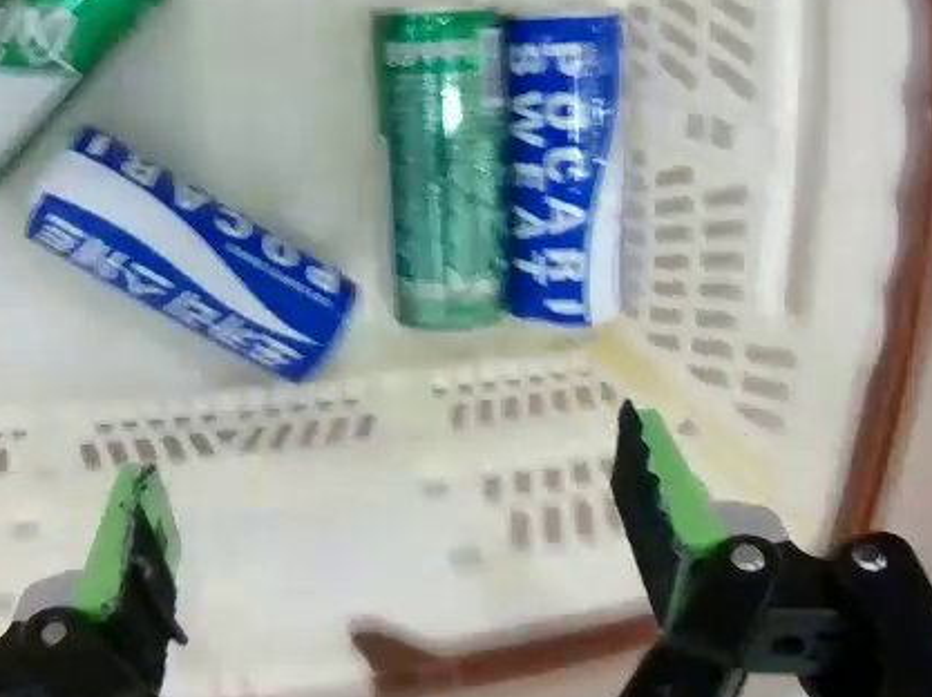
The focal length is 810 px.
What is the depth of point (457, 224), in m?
0.315
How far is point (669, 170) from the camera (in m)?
0.303
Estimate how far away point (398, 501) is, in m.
0.272
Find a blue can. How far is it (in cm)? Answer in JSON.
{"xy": [150, 233], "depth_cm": 29.7}
